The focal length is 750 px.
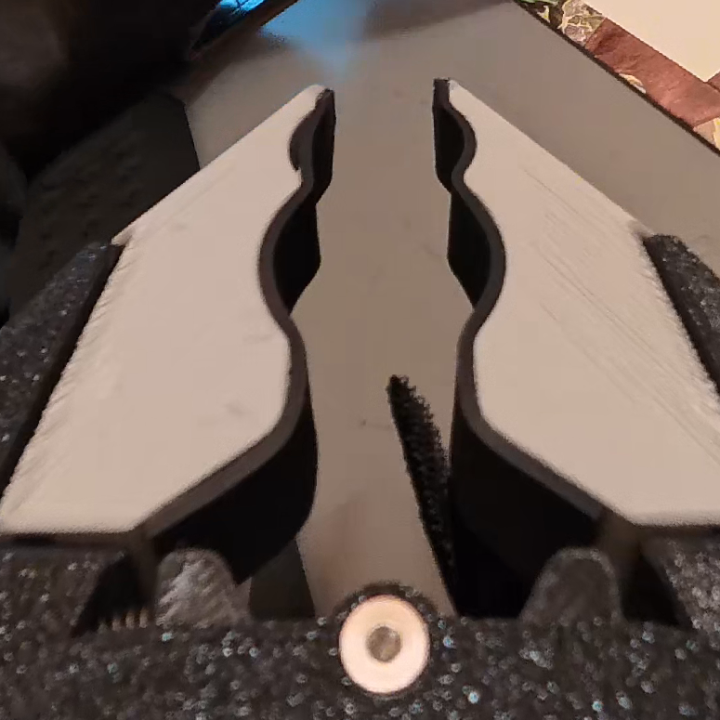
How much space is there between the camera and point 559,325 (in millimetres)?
83

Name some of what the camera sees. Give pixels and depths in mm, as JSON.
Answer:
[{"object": "grey worktop", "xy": [372, 38], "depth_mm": 334}]

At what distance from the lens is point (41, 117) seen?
38.0 cm

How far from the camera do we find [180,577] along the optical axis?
0.066 meters

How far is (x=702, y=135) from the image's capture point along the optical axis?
0.216 meters

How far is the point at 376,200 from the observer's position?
279 mm

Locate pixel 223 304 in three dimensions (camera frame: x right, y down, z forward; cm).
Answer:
(-1.5, -0.8, 8.6)

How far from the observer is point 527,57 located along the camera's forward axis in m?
0.273

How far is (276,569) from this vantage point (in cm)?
21.9

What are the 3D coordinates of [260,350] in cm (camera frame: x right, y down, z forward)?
(-1.0, -0.2, 8.2)

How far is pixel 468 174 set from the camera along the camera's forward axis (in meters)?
0.102
